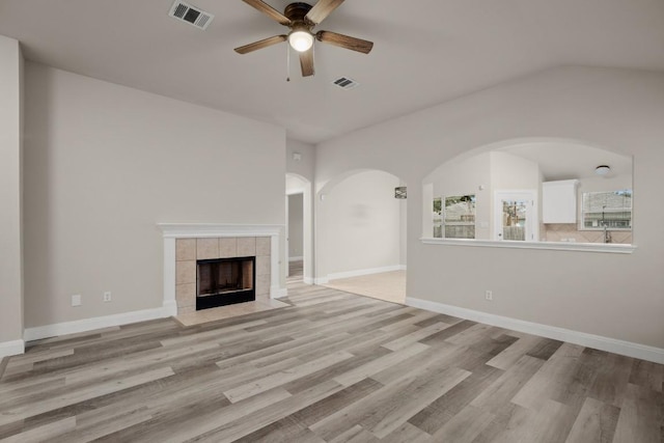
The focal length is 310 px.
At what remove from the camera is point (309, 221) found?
23.0ft

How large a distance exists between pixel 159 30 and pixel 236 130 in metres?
2.27

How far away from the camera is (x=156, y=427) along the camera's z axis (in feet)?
6.56

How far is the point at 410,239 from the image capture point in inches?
197

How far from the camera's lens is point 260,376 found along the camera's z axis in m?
2.69

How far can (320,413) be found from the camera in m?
2.17

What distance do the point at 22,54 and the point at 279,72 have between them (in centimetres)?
272

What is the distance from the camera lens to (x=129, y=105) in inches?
163

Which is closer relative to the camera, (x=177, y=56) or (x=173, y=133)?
(x=177, y=56)

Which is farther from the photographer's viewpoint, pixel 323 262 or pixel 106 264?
pixel 323 262

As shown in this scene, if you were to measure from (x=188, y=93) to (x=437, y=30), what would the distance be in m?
3.31

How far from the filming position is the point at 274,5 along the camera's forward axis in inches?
101

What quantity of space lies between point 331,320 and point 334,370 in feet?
4.82

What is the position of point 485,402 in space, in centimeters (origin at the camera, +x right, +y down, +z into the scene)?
(114, 135, 233)

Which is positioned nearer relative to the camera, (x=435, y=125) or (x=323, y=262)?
(x=435, y=125)

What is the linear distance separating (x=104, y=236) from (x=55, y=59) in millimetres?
2049

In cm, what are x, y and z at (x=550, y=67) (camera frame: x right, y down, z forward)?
(247, -174, 352)

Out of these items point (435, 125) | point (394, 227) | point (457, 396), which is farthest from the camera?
point (394, 227)

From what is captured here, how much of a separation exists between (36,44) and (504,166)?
803 cm

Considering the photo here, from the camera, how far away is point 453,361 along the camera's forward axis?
9.83ft

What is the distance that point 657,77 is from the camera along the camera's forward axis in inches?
117

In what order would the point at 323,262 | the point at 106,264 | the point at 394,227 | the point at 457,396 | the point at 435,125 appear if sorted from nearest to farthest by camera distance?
1. the point at 457,396
2. the point at 106,264
3. the point at 435,125
4. the point at 323,262
5. the point at 394,227

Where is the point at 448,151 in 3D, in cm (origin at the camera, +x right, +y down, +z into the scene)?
(168, -100, 448)
